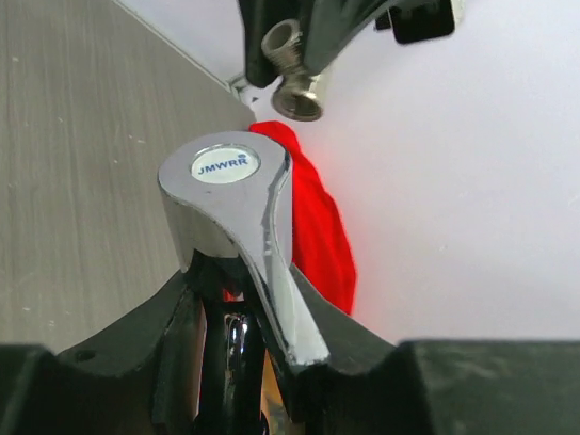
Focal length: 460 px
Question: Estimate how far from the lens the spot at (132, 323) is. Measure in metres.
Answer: 0.089m.

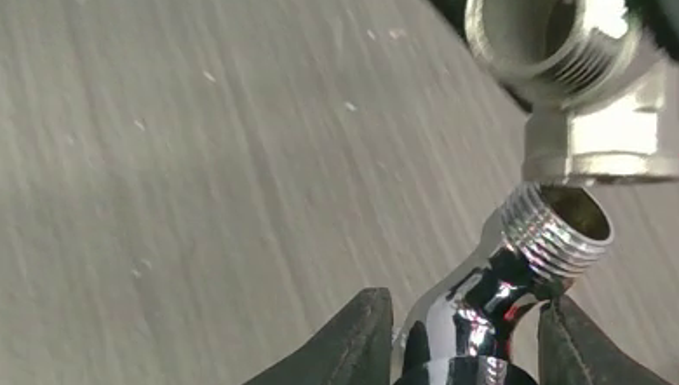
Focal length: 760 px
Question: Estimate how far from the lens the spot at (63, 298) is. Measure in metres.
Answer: 0.315m.

